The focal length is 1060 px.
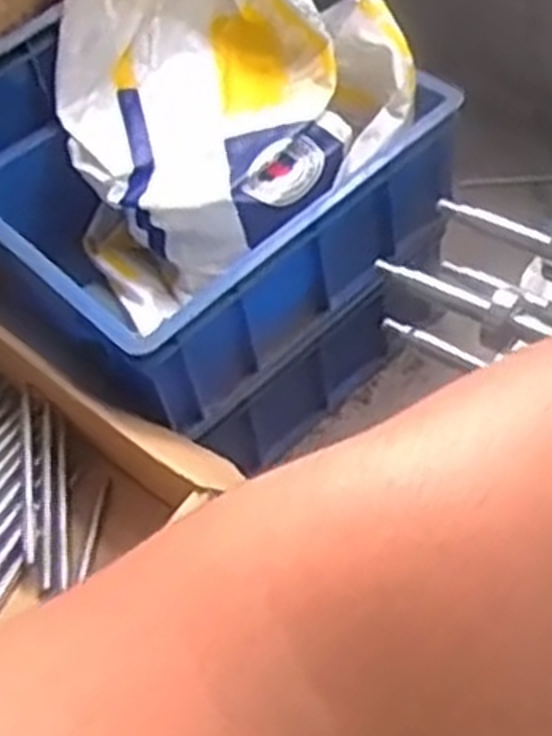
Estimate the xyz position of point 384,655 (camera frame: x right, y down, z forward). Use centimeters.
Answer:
(2.2, 5.8, 22.1)

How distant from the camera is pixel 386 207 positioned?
3.170 ft

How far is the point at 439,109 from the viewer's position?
0.954m

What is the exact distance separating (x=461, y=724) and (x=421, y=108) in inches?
31.15

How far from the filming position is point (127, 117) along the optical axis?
3.290 ft

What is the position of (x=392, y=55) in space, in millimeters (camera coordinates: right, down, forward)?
(106, -285, 937)

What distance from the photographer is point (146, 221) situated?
988 millimetres

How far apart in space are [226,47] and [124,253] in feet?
0.760

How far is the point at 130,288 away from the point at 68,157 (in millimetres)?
155

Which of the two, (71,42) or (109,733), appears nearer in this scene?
(109,733)

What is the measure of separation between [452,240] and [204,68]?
1.021 ft

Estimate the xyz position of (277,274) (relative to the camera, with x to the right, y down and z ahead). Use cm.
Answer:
(0.2, -8.1, 90.7)

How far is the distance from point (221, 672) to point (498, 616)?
0.190ft

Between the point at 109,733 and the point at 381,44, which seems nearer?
the point at 109,733

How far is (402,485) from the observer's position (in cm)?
23.1

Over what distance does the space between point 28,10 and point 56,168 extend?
5.95 inches

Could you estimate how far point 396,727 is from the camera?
22.6 cm

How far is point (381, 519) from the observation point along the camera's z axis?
0.225m

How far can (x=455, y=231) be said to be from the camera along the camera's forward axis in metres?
1.073

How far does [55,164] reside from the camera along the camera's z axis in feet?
3.379
